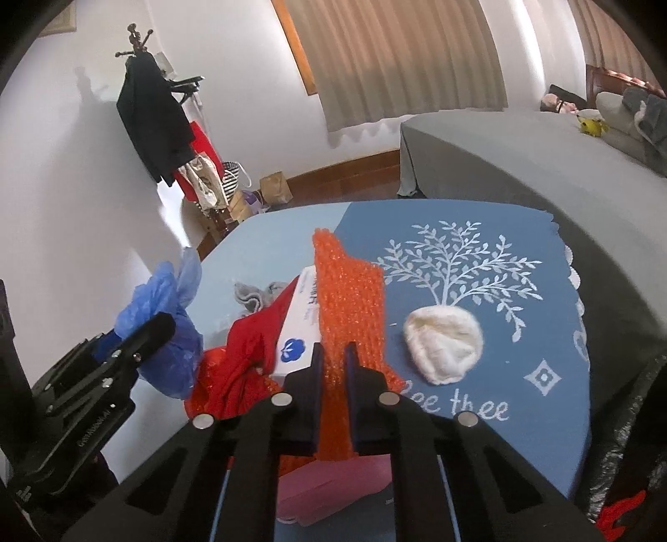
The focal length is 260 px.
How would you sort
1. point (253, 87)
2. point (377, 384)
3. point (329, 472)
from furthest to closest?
point (253, 87) → point (329, 472) → point (377, 384)

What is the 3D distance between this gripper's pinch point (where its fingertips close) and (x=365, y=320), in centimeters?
2.4

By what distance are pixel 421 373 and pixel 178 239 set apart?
1610 millimetres

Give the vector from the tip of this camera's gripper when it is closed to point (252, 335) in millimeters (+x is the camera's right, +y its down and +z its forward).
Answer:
(-63, 3, 56)

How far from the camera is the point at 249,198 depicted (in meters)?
1.934

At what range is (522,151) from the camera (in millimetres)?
568

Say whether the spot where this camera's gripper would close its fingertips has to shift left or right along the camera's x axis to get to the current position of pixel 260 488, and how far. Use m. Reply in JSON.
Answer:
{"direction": "left", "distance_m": 0.018}

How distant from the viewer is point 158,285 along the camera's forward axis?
143mm

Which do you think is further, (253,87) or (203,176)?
(253,87)

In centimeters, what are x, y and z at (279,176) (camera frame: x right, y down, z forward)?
(-44.1, -87.2, 193.0)

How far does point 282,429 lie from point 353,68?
2107 mm

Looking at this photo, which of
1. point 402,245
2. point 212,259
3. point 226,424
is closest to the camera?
point 226,424

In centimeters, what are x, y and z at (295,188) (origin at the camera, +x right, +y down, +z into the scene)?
(-33.1, -82.6, 209.0)

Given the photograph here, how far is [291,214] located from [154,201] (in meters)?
1.234

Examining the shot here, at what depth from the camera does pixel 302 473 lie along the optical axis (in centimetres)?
13.2

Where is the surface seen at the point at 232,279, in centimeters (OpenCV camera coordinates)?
(-15.7, -0.7, 37.7)

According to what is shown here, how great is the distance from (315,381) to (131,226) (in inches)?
55.26

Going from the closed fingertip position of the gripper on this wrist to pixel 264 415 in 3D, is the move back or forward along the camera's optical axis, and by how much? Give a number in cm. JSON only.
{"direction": "back", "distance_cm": 5.9}

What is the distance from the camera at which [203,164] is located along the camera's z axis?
46.48 inches

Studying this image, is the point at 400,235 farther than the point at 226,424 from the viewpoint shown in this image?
Yes

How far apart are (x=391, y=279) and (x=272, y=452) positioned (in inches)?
9.21

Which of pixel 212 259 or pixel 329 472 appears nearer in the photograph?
pixel 329 472

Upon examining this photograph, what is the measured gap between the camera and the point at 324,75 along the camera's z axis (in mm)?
1428

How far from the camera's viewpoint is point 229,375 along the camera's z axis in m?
0.168

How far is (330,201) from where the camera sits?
1.817 meters

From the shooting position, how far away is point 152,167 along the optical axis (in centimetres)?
109.4

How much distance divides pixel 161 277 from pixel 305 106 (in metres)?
2.049
